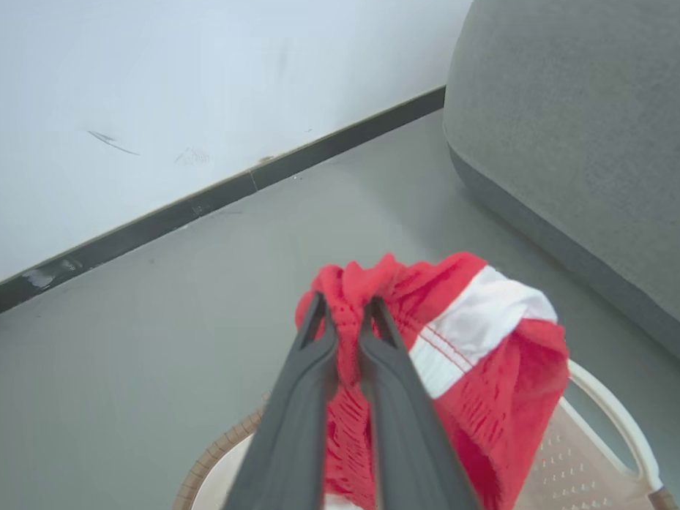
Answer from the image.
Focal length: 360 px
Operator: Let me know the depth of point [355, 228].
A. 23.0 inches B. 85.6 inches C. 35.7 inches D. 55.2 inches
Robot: A. 23.0 inches
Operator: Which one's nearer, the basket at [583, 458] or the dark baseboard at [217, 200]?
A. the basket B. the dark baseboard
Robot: A. the basket
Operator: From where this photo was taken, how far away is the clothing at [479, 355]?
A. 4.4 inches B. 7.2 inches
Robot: A. 4.4 inches
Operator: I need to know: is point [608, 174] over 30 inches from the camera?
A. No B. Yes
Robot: A. No
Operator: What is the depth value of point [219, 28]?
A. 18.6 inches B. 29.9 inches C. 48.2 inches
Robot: A. 18.6 inches
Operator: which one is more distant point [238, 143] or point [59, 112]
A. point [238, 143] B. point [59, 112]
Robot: A. point [238, 143]
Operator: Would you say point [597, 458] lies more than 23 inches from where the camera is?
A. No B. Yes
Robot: A. No
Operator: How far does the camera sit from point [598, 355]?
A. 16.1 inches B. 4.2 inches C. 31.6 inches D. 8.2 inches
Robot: A. 16.1 inches
